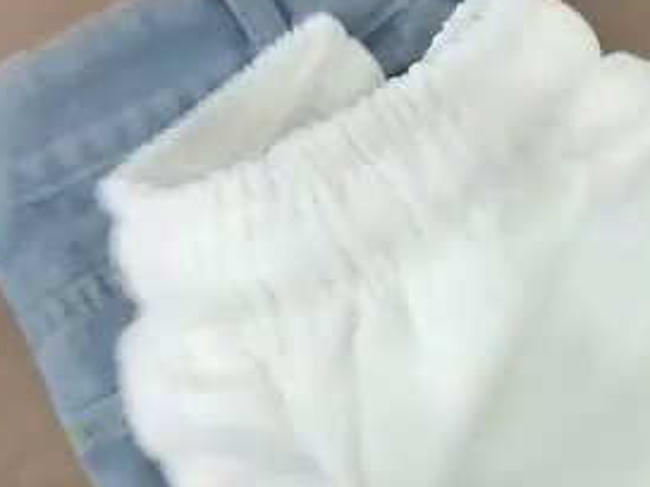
Could you estimate how far the white shirt at [560, 337] is from the camera? -> approx. 141 millimetres
whether point [426, 337] is farther from the viewer than point [352, 27]
(yes/no) -> no
Can you tell how far point [10, 189] is from the camera? -> approx. 262 millimetres
Along the viewing direction, how far away is point [354, 325]? -> approx. 131 millimetres
What's the distance to point [80, 347] from the camera position? -> approx. 265 millimetres
I want to know how far point [460, 273] is from the camera. -> approx. 131 millimetres
